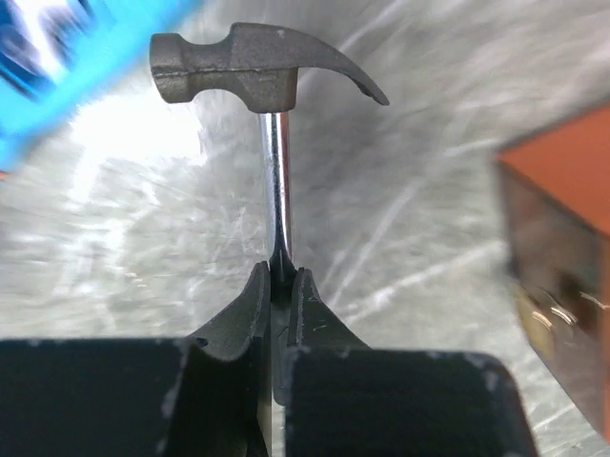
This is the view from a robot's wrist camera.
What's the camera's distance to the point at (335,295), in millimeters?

223 millimeters

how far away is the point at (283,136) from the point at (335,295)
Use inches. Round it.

5 inches

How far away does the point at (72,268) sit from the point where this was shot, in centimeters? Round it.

19 centimeters

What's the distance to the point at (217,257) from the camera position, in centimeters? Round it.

20 centimeters

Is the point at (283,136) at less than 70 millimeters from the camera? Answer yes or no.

no

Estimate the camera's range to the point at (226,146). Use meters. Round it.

0.16 meters

